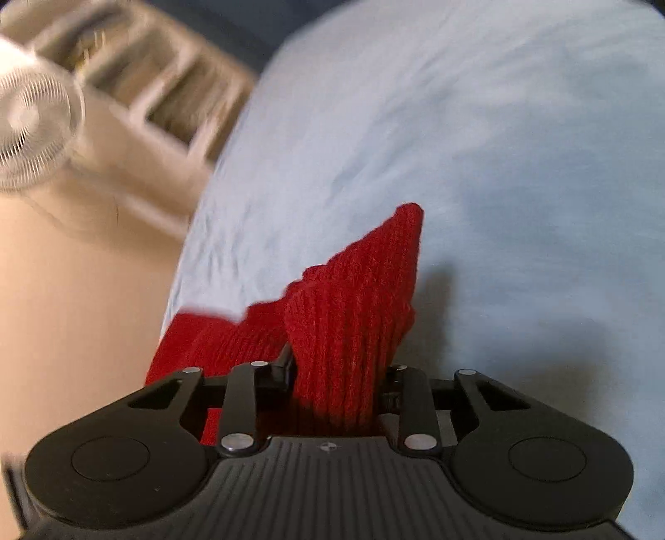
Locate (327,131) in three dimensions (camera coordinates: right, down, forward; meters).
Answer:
(0.000, -0.211, 0.410)

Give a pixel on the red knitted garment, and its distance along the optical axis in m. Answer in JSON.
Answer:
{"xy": [358, 308], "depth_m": 0.115}

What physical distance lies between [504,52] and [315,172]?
292mm

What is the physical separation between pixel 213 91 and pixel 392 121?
0.920 metres

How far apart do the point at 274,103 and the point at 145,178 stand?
531mm

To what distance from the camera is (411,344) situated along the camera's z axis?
0.207 meters

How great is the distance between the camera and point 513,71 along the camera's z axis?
0.236m

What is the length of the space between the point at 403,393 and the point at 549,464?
4.5 cm

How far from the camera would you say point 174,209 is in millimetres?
992

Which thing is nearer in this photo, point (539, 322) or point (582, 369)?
point (582, 369)

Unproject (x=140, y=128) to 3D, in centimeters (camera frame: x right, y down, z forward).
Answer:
(-51.7, -41.5, 67.5)

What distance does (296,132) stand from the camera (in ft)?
1.545

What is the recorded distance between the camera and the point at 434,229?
233 mm

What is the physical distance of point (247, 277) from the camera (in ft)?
1.226

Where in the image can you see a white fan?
(33,121)

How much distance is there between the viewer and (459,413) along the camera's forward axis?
0.079 metres

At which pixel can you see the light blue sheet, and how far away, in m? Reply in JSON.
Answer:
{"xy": [478, 146], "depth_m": 0.234}

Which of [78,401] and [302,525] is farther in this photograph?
[78,401]

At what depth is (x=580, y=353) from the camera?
0.432 ft

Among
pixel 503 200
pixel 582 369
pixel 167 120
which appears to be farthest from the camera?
pixel 167 120
